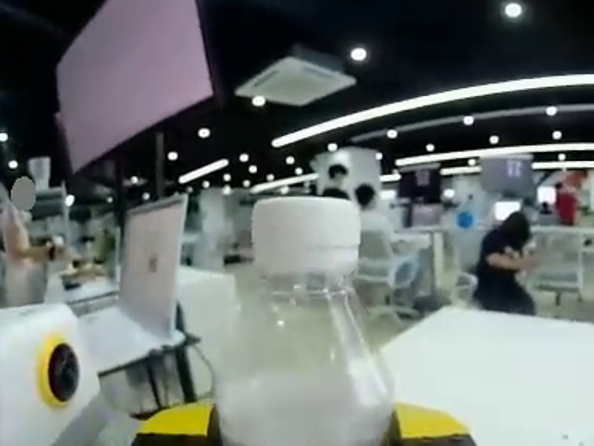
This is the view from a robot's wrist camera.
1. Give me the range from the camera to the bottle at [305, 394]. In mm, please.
about 79 mm
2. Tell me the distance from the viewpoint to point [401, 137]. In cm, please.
about 543.8 cm
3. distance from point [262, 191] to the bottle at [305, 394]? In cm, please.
about 527.3 cm
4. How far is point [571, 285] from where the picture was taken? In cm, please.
about 209.8 cm
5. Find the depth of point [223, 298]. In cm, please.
about 189.8 cm
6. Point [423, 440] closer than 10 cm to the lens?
yes
